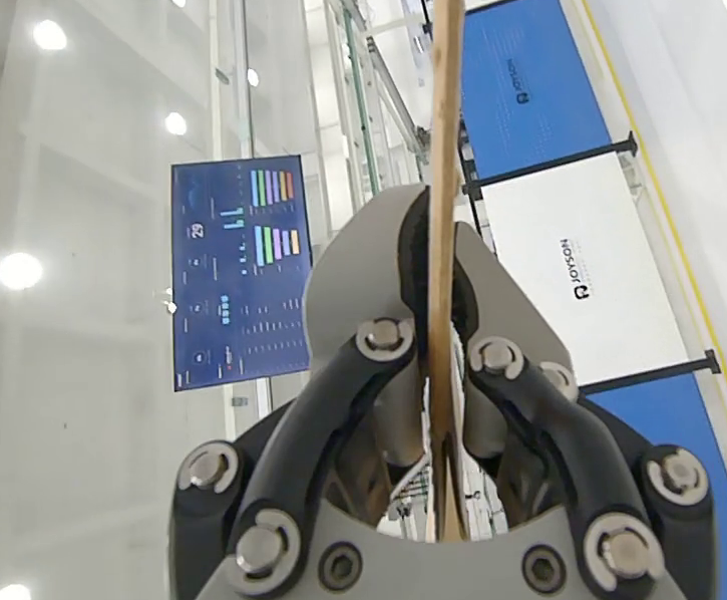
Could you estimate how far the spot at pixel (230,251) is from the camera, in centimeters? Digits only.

343.0

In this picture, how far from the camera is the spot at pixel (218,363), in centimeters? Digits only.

321.7

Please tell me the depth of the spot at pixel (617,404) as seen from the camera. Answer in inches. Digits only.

102.9

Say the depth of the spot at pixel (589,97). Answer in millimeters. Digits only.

2911

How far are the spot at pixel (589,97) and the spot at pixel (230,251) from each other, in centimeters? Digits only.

266.9

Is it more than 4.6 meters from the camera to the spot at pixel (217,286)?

No

